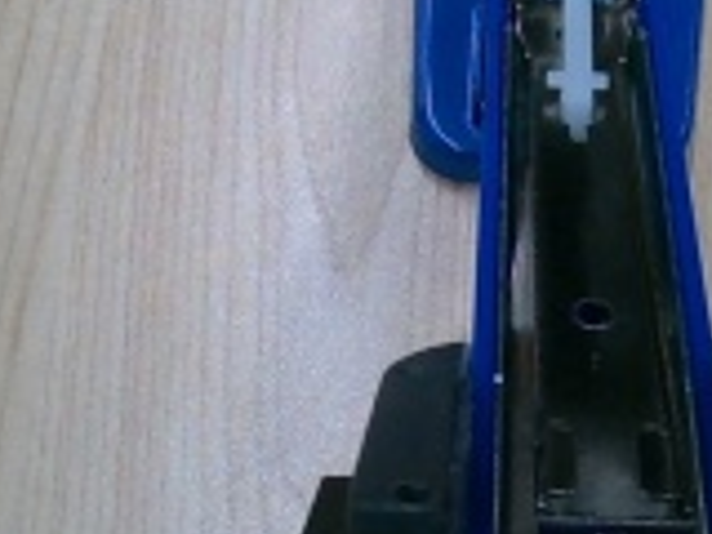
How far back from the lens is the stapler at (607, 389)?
3.5 in
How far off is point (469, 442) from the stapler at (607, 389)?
0.5 in
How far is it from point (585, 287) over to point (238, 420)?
3.5 in
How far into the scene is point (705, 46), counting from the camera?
7.0 in
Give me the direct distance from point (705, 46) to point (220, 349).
4.1 in
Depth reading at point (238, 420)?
6.6 in
